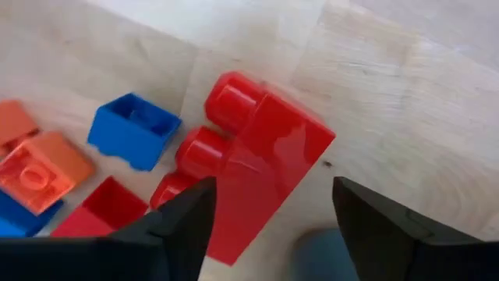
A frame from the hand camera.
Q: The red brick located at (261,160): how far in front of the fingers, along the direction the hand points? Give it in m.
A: 0.011 m
